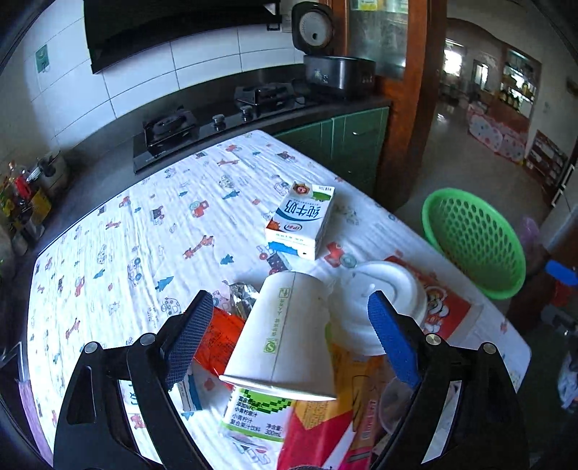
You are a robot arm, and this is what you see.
> How wide should I open the fingers to get around the small carton located at <296, 229>? Use a full sentence.
The real-world width of the small carton located at <296, 229> is close to 2.6 inches.
> Estimate the distance from the camera to the small carton located at <296, 229>. Use a full sentence.
The estimated depth of the small carton located at <296, 229> from the camera is 10.4 inches.
